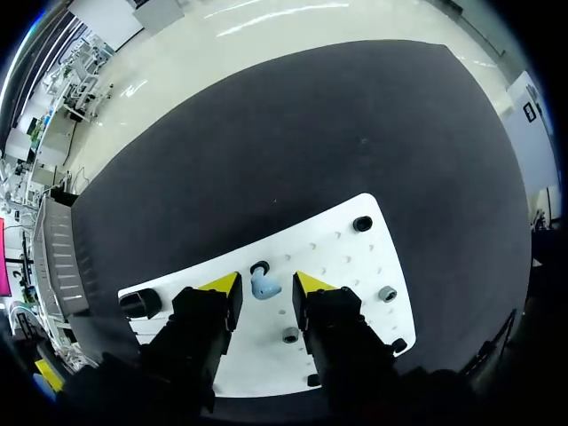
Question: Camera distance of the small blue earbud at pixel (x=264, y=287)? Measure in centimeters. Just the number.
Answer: 10.3

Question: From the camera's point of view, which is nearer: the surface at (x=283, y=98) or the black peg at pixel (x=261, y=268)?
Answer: black peg at pixel (x=261, y=268)

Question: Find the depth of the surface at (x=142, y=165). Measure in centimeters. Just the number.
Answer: 18.2

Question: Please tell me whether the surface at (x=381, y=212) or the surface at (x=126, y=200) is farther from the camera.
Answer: surface at (x=126, y=200)

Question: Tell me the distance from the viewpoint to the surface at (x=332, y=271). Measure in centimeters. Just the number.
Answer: 12.9

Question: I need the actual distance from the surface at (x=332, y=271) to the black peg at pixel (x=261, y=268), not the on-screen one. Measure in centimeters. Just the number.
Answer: 5.2

